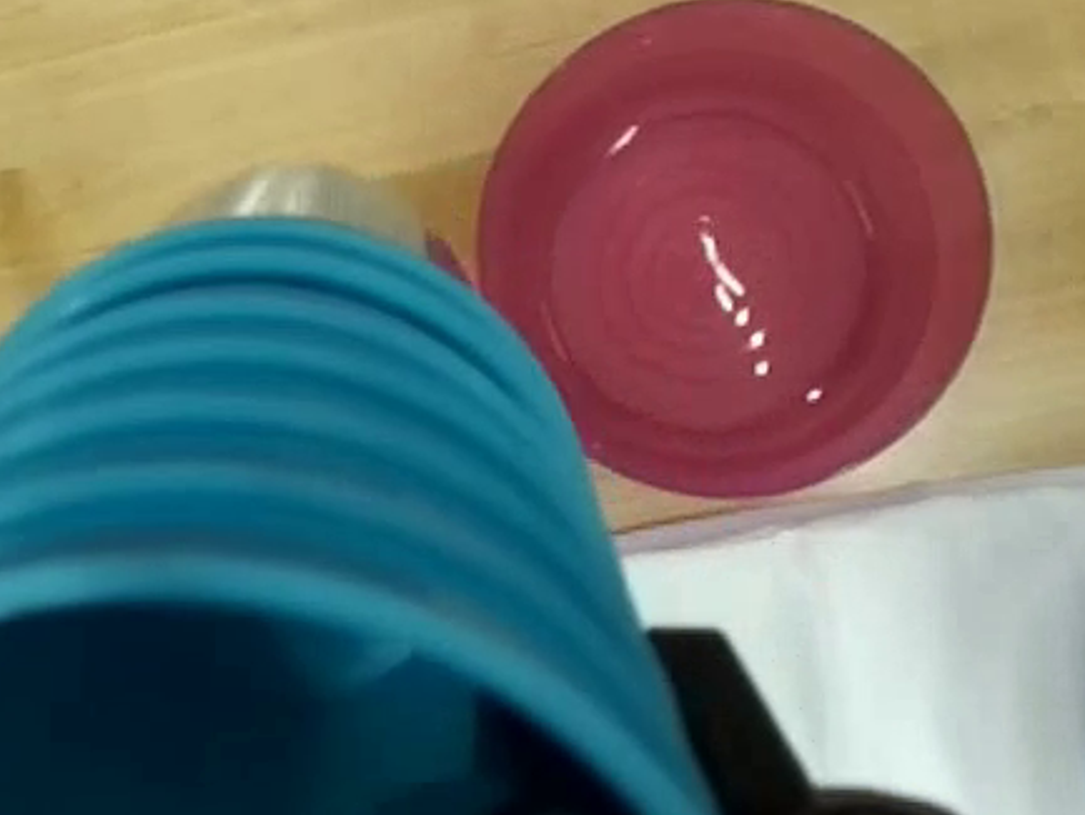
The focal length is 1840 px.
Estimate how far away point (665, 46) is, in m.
0.458
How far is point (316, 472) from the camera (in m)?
0.134
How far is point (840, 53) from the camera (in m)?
0.451
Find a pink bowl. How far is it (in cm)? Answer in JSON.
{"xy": [730, 194], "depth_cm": 48.7}
